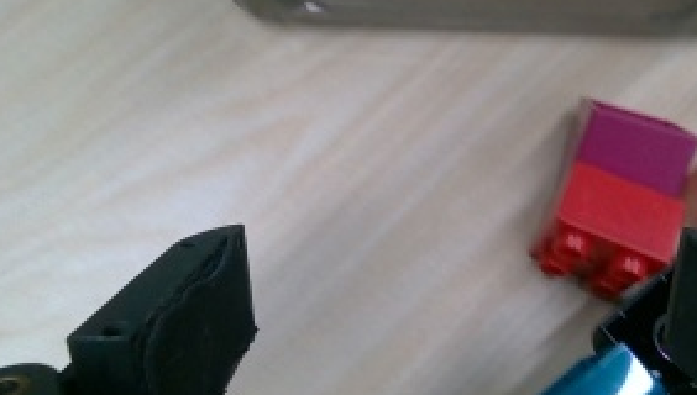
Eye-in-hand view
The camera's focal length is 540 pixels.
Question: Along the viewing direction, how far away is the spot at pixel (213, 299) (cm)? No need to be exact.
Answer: 8 cm or so.

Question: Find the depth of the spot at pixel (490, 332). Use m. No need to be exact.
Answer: Approximately 0.16 m.

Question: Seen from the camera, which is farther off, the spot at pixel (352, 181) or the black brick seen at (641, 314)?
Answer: The spot at pixel (352, 181) is more distant.

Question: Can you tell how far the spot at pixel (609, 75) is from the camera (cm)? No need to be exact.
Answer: About 19 cm from the camera.

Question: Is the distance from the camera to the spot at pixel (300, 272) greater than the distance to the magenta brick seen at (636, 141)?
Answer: Yes

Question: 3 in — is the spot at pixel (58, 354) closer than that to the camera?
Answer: No

